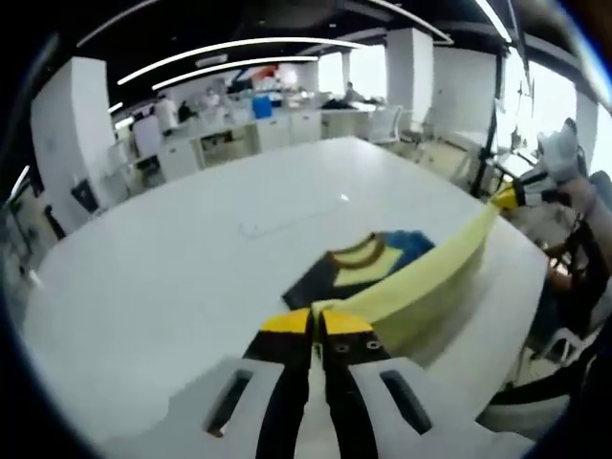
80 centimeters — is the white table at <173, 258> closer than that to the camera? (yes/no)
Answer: yes
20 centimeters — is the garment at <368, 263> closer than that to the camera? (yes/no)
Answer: no
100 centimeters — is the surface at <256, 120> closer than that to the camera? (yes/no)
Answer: no
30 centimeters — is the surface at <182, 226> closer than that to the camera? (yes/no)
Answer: no
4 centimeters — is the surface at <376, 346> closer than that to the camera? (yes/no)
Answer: no
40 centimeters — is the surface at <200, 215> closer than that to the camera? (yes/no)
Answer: no
